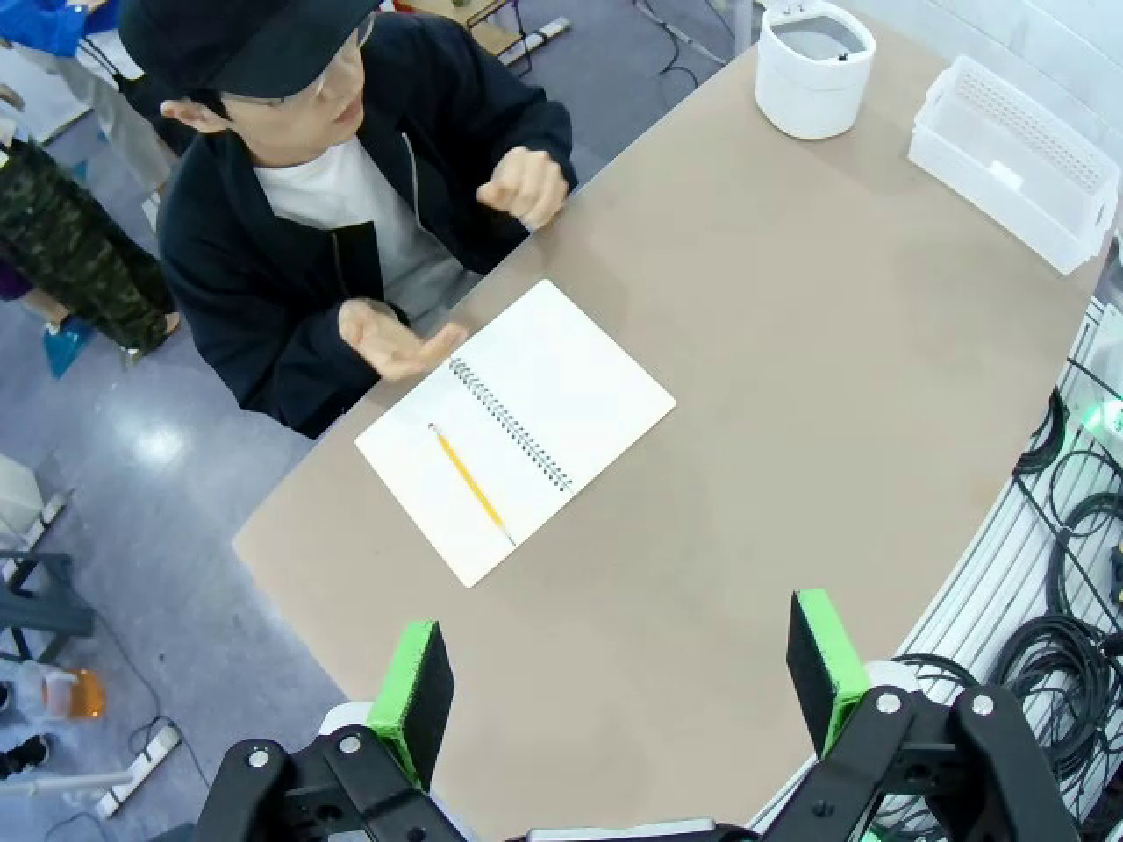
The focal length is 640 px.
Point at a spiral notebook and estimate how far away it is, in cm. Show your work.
Location: (539, 402)
Edge pixels: (411, 516), (611, 340)
Size in the image = √((611 - 411)² + (516 - 340)²) = 266 px
Real size ≈ 27.8 cm
Depth = focal length · real size / size in the image = 640 · 27.8 / 266 = 66.9 cm
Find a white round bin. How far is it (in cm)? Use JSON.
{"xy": [804, 92], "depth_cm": 64.1}
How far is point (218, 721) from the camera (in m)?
1.43
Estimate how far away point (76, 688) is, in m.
1.38
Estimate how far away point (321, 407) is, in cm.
72.0
